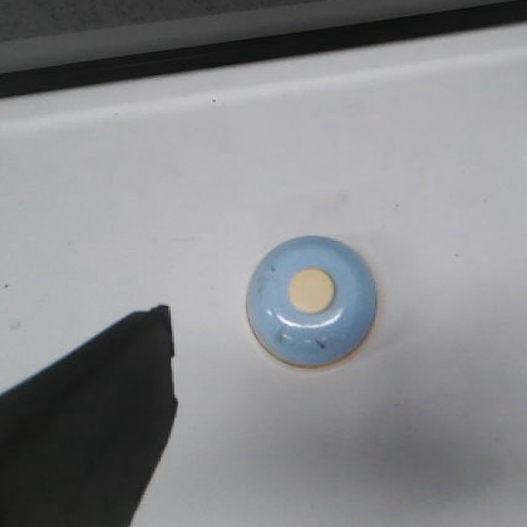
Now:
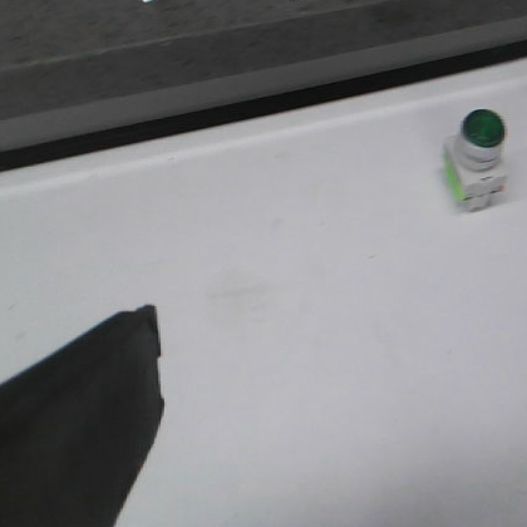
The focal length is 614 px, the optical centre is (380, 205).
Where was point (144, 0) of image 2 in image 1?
out of view
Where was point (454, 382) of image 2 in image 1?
out of view
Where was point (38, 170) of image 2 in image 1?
[50, 99]
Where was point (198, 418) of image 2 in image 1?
[245, 441]
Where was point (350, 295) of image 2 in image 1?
[434, 300]
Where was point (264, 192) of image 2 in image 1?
[332, 155]
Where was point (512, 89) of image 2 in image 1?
out of view
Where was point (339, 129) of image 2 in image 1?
[429, 78]
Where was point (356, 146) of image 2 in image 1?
[450, 102]
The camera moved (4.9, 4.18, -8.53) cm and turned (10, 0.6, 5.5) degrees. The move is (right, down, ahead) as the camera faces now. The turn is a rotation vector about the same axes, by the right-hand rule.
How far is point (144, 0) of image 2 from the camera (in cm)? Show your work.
In image 1: out of view, so can't triangulate
Estimated depth ≈ 35.6 cm
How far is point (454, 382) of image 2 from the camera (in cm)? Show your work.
In image 1: out of view, so can't triangulate
Estimated depth ≈ 35.9 cm
